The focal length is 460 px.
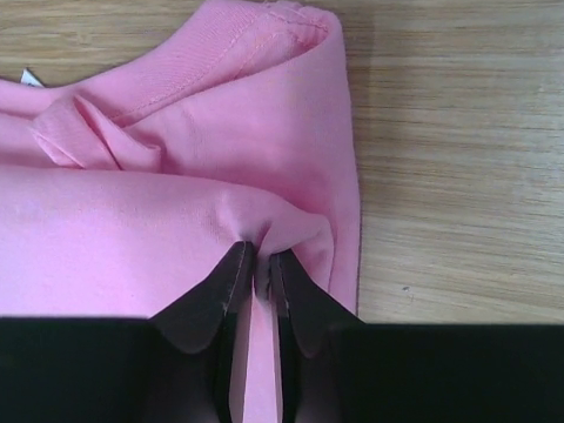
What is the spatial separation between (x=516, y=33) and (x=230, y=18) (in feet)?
0.268

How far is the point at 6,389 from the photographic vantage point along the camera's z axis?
31mm

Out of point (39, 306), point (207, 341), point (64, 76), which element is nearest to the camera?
point (207, 341)

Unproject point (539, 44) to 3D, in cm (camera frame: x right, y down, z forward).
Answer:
(6.9, -4.5, 12.3)

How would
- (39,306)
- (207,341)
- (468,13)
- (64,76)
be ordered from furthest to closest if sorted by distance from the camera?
(39,306), (64,76), (468,13), (207,341)

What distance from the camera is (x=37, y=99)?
0.181 meters

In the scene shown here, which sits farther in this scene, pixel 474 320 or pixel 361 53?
pixel 474 320

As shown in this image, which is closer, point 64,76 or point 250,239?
point 250,239

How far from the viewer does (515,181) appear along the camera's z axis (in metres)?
0.141

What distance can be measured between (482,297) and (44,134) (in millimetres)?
167

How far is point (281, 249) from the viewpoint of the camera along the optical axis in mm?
137

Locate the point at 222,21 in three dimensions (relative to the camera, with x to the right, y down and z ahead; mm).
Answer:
(-19, -59, 142)

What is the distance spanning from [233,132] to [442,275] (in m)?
0.088

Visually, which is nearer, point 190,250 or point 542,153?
point 542,153

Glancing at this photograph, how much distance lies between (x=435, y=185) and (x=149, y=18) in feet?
0.366

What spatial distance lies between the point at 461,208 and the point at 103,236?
0.125 meters

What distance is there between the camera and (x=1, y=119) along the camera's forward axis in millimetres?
186

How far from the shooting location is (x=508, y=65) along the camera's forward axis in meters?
0.127

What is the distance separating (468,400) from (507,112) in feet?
0.396

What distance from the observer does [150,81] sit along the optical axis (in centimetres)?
15.8

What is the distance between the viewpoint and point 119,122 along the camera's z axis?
0.167m

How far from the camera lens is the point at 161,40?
0.516 feet

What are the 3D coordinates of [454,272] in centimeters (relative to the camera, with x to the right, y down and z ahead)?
(5.9, 2.1, 16.1)
